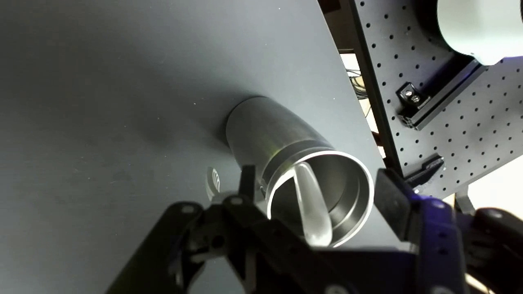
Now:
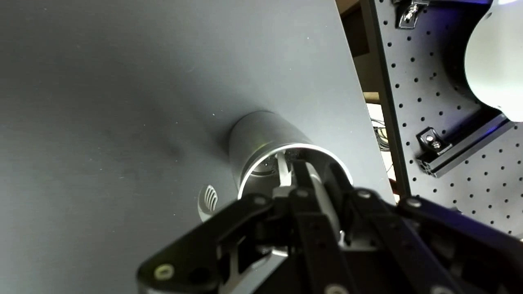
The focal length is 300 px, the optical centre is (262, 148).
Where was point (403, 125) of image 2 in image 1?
[383, 84]
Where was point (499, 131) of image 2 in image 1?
[473, 76]
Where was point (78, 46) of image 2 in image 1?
[33, 53]
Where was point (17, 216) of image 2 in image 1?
[12, 238]
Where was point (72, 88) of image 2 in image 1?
[38, 99]
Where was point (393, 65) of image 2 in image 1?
[367, 25]
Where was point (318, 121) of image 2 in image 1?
[301, 93]
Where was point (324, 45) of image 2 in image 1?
[297, 14]
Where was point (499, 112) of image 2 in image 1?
[472, 58]
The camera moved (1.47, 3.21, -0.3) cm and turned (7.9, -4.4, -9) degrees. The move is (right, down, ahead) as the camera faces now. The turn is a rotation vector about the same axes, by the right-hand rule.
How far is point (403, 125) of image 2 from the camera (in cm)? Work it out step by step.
Same point in image 1: (383, 84)
Lens distortion: small
Corrected for the turn = (383, 84) rotated by (-7.9, 4.4, 9) degrees = (414, 146)
Disparity in y = 146 - 125 = 21 px
Pixels from centre = 146 - 148 = -2 px
Depth = (focal length * move down - pixels from centre * move ahead) / disparity = (300 * 3.21 - (-2) * (-0.3)) / 21 = (963 - 0.6) / 21 = 962.4 / 21 = 45.8 cm
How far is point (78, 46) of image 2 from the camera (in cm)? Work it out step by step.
Same point in image 1: (33, 53)
Lens distortion: small
Corrected for the turn = (33, 53) rotated by (-7.9, 4.4, 9) degrees = (88, 71)
Disparity in y = 71 - 46 = 25 px
Pixels from centre = 71 - 148 = -77 px
Depth = (focal length * move down - pixels from centre * move ahead) / disparity = (300 * 3.21 - (-77) * (-0.3)) / 25 = (963 - 23.1) / 25 = 939.9 / 25 = 37.6 cm
